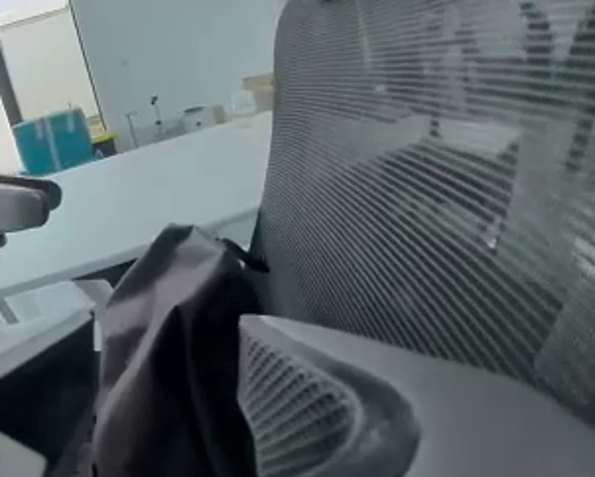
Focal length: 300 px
Checking: how far is the surface at (60, 87) from the surface at (18, 107)? Use a full sentence.
The direct distance between the surface at (60, 87) and the surface at (18, 107) works out to 50 centimetres.
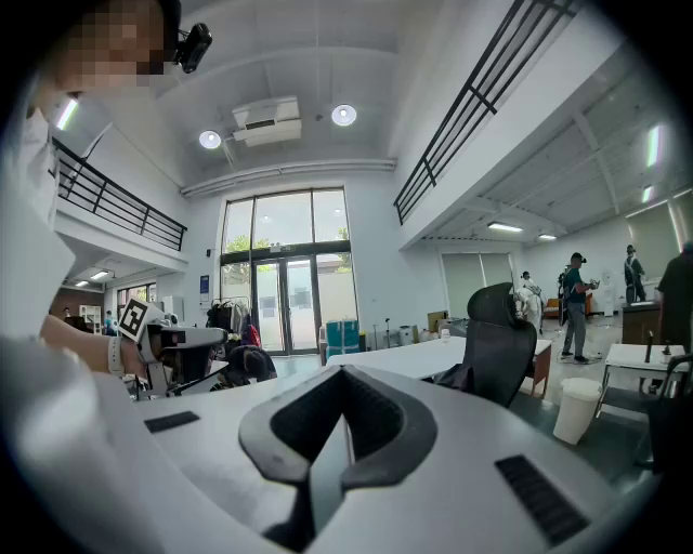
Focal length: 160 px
Checking: how far is the surface at (265, 313) from the surface at (246, 342)? Use a full sentence.
The direct distance between the surface at (265, 313) and the surface at (246, 342) works out to 81 centimetres.
